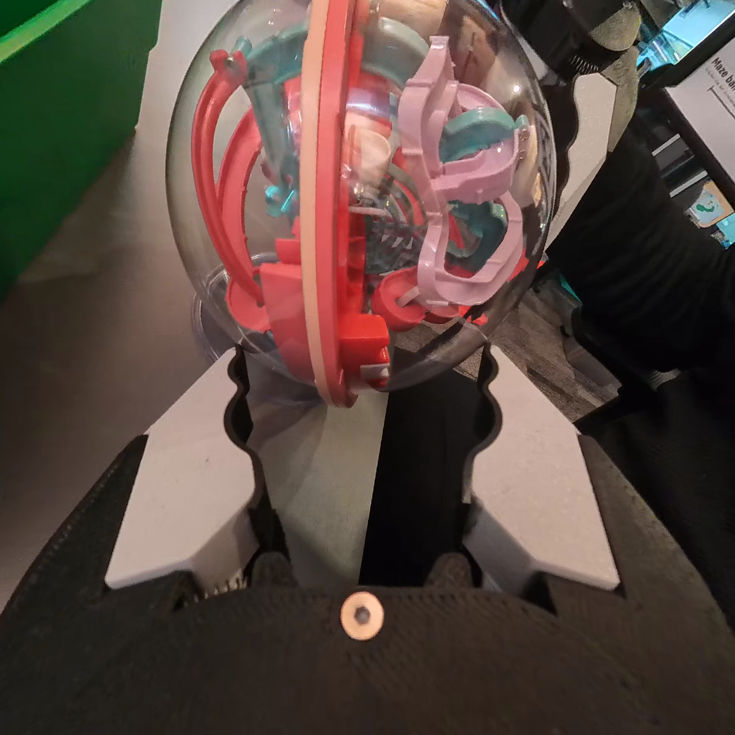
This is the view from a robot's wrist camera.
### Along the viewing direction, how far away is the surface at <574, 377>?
2.223 metres

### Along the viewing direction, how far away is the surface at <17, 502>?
0.122 metres

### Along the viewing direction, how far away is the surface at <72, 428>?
0.141 metres

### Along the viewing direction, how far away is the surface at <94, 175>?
0.194 metres

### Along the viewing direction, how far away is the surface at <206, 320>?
0.197 metres

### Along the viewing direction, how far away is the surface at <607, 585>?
0.056 metres

